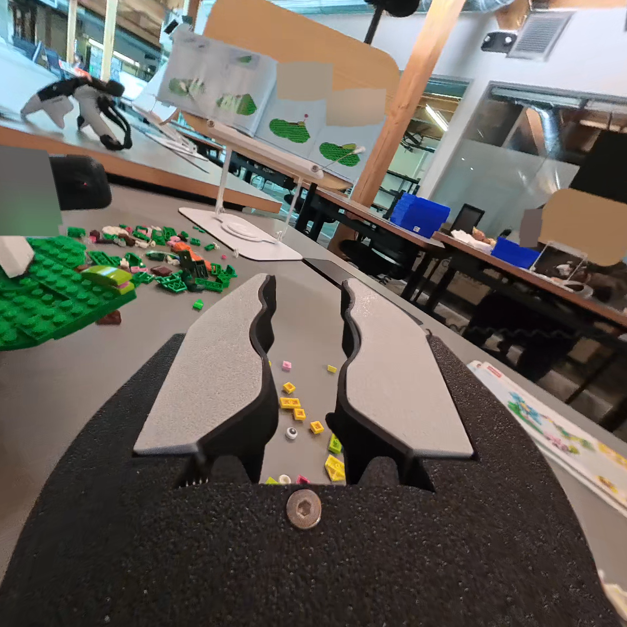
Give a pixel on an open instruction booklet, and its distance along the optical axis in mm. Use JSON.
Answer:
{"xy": [259, 109], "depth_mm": 487}

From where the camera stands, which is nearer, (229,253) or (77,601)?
(77,601)

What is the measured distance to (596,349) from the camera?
287.9 cm

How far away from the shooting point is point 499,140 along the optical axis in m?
3.39

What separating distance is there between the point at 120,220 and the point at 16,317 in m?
0.35

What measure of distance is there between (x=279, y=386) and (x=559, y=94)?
428.9cm

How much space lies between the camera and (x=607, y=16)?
8.611ft

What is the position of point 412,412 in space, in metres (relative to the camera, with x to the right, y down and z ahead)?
(0.023, 0.023, 0.071)

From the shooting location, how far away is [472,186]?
351.3 cm

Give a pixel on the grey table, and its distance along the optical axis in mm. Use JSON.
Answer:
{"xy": [67, 390], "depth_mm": 177}

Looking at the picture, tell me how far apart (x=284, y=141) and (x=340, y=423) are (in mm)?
539

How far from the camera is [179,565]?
0.145ft

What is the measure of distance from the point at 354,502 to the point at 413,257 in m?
2.52

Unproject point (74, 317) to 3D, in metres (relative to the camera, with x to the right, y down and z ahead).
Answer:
(-0.113, 0.001, 0.139)

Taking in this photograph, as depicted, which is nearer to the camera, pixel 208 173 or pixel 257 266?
pixel 257 266

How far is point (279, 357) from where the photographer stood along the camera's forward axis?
0.954 feet

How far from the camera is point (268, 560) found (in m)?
0.04

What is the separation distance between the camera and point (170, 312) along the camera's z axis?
284 mm

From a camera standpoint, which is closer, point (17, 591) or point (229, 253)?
point (17, 591)
